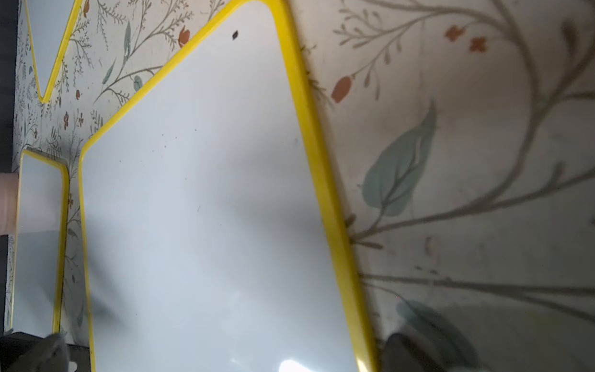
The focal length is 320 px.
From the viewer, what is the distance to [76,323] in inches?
9.97

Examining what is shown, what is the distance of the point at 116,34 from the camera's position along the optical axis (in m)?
0.215

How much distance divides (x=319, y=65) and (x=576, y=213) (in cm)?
7.6

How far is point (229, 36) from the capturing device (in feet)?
0.475

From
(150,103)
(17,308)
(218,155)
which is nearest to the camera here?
(218,155)

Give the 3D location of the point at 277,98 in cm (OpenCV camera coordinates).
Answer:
(-0.9, -3.3, 12.9)

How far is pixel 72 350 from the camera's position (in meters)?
0.238

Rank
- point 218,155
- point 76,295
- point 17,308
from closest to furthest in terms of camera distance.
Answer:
1. point 218,155
2. point 76,295
3. point 17,308

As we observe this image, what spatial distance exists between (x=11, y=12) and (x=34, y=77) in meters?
0.251

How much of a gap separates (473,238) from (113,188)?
21.4 centimetres

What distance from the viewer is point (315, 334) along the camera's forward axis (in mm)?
119

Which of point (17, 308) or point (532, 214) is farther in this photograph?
point (17, 308)

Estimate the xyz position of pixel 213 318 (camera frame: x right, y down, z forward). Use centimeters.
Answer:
(-4.0, 5.8, 14.9)

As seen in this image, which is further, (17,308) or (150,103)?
(17,308)

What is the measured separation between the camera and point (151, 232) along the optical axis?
0.182 meters

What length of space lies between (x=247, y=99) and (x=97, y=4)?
0.208 metres

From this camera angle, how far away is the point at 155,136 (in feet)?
0.592

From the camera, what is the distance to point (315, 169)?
11.8 cm

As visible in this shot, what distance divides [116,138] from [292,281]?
169mm

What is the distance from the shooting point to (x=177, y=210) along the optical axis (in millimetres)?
167

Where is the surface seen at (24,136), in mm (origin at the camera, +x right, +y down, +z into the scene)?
(-388, -65, 387)

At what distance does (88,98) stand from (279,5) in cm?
21.0

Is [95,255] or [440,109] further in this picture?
[95,255]
